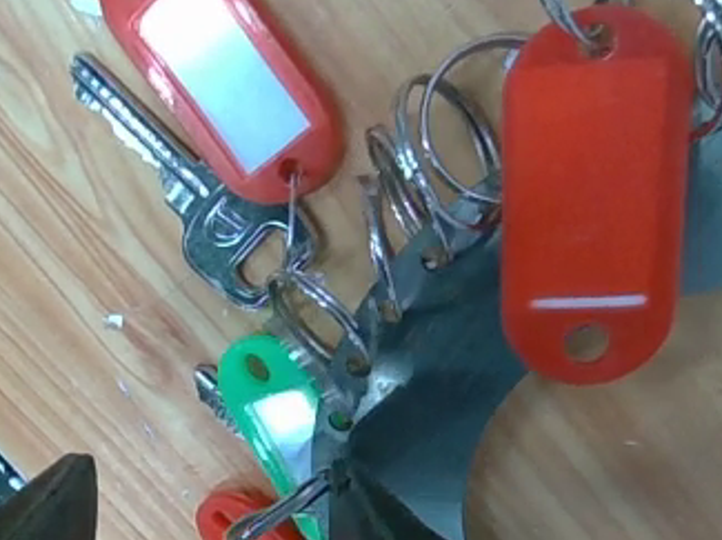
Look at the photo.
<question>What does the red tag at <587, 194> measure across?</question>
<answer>0.022 meters.</answer>
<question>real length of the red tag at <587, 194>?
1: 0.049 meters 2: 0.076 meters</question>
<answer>1</answer>
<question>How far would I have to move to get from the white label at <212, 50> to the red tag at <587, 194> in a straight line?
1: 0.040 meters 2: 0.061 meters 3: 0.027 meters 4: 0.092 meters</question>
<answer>2</answer>
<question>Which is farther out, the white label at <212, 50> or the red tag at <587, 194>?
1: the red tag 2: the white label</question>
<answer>2</answer>
